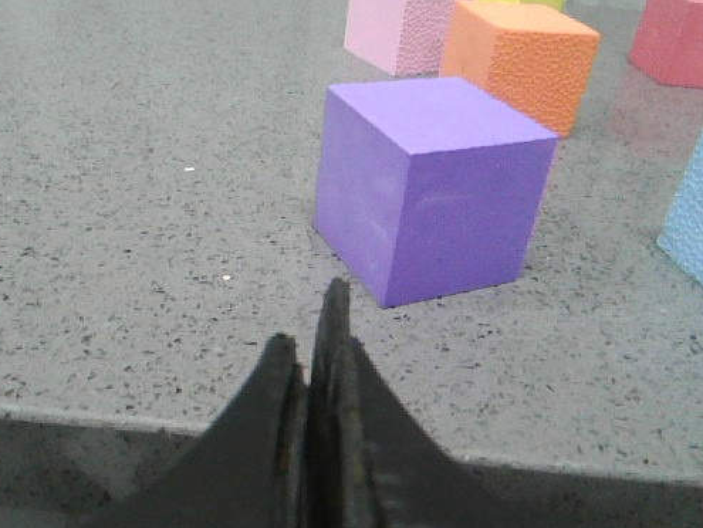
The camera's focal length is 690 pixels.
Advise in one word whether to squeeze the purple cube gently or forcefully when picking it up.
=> Gently
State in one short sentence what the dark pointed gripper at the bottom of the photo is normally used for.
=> It is used for grasping and picking up objects.
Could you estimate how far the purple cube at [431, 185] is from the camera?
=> Around 22.0cm.
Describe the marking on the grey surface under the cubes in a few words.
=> Small dark specks
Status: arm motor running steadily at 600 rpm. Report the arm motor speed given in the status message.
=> 600 rpm
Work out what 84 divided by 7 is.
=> It is 12
